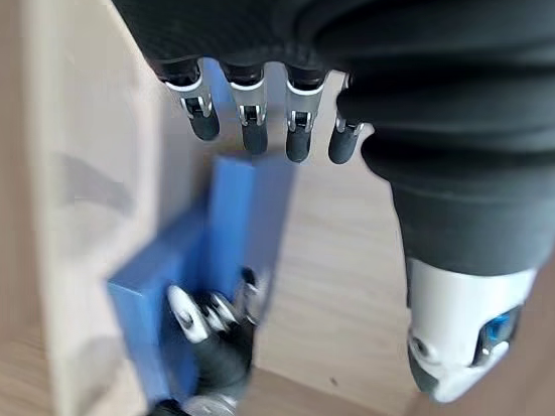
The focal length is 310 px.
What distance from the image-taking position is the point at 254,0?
0.06 metres

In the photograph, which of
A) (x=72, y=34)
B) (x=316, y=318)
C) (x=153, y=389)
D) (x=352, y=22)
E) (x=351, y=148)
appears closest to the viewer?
(x=352, y=22)

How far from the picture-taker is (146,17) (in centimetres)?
7.5

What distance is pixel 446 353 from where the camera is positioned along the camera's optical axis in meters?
0.08

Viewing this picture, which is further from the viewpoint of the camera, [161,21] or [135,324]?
[135,324]

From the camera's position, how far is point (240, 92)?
0.14 meters

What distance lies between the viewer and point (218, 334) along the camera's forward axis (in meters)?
0.29

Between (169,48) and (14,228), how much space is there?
0.61 metres

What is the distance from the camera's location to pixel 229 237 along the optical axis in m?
0.33

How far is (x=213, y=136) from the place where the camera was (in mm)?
165

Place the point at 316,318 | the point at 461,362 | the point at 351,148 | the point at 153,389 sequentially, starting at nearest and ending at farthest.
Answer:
the point at 461,362, the point at 351,148, the point at 153,389, the point at 316,318

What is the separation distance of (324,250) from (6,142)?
0.54m

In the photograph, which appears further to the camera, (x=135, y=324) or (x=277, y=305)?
(x=277, y=305)

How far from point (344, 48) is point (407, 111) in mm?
16

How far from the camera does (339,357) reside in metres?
0.63

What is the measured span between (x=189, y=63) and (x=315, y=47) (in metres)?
0.06

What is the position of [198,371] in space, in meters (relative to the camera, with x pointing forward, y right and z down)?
(0.285, -0.074, 0.154)

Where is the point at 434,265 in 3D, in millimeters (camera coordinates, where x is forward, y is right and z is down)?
(74, 37, 14)

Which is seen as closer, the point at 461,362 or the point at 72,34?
the point at 461,362

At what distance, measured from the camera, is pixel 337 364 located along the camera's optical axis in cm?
63.2

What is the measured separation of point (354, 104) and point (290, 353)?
0.67 m

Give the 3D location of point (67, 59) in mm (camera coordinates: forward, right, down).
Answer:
(195, -125, -88)
